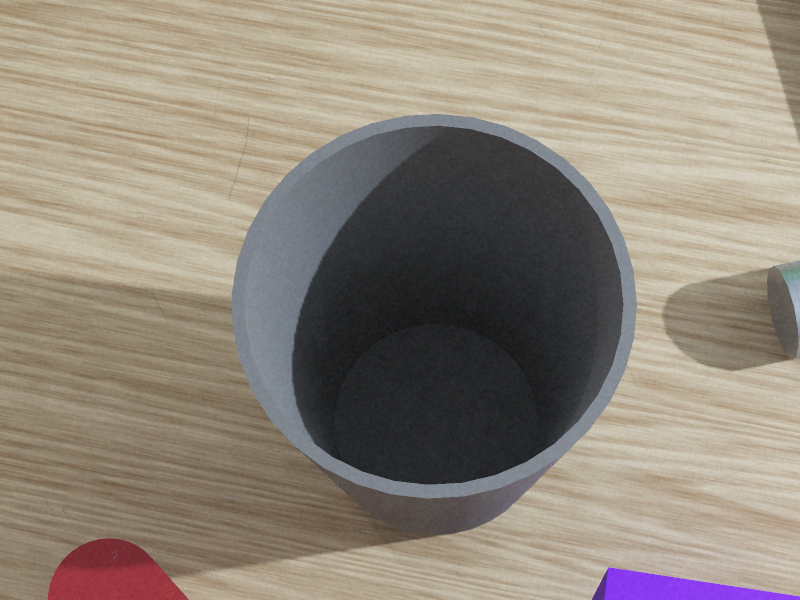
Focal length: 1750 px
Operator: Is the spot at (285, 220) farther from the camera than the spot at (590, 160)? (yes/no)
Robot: No
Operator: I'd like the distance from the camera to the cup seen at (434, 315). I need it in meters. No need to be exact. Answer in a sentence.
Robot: Seen from the camera, the cup seen at (434, 315) lies at a depth of 0.49 m.
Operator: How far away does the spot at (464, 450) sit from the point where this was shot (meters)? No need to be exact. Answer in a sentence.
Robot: In camera coordinates, the spot at (464, 450) has a depth of 0.49 m.
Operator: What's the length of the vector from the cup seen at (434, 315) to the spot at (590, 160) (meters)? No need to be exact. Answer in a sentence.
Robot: From the cup seen at (434, 315) to the spot at (590, 160) it is 0.07 m.
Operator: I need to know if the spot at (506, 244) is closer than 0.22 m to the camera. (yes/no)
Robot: No
